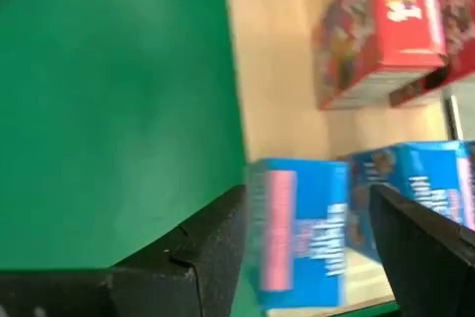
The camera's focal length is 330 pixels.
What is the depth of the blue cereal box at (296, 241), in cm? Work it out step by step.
Real span: about 7.0 cm
Edges: (296, 307), (297, 160)
Span in the image = sqrt((297 - 296)^2 + (307 - 160)^2) = 147 px
Distance from the camera = focal length * real span / span in the image = 330 * 7.0 / 147 = 15.7 cm
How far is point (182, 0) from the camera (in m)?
0.426
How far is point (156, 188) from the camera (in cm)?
39.3
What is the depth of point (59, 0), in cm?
39.2
